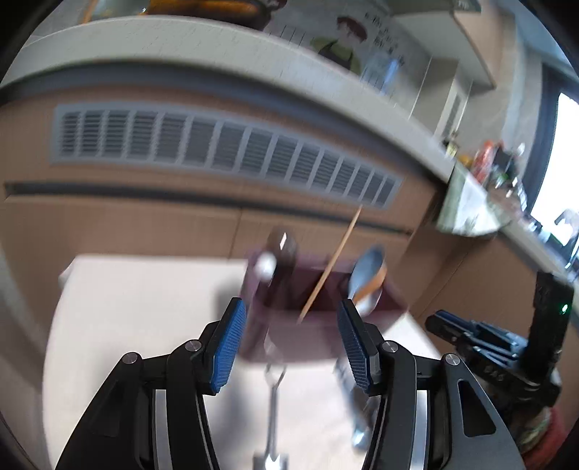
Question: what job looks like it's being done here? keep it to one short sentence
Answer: it looks like utensils are being sorted into a holder.

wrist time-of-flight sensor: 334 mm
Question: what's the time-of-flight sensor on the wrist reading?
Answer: 334 mm

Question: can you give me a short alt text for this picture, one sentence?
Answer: black gripper fingers reach toward a table with a container of utensils on it, in a kitchen.

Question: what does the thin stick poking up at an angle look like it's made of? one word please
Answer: wood

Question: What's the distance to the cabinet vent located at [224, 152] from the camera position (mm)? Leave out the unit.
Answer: 251

